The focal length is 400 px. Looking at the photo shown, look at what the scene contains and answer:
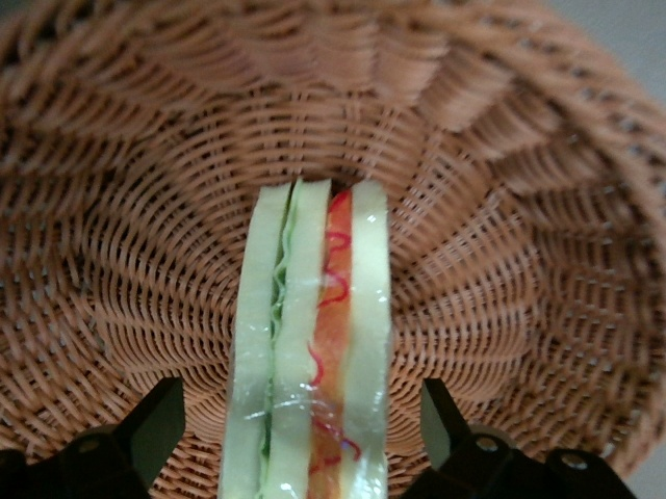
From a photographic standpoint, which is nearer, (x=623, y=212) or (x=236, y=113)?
(x=623, y=212)

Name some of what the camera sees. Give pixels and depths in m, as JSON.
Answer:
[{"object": "sandwich", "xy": [312, 343], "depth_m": 0.126}, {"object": "basket", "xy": [520, 208], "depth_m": 0.158}]

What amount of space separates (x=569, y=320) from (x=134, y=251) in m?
0.19

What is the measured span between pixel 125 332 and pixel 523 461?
182 mm

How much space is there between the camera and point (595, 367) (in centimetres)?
16.9

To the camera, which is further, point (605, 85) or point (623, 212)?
point (623, 212)

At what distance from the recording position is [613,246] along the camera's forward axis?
13.7 cm

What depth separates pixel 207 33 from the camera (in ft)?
0.36

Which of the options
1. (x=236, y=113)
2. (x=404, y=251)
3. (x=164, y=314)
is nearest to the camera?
(x=236, y=113)

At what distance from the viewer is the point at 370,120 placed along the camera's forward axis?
0.477 ft

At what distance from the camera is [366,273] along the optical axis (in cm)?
13.0

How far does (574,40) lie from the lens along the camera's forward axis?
97 millimetres

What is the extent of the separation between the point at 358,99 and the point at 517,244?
0.09 meters

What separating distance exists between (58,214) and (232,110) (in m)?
0.09

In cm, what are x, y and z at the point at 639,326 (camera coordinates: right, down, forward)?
(11.1, 2.6, 14.7)

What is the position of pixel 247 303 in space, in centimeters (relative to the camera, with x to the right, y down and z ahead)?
(-3.0, 1.6, 13.8)

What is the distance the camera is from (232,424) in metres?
0.13

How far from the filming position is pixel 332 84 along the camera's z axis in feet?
0.45
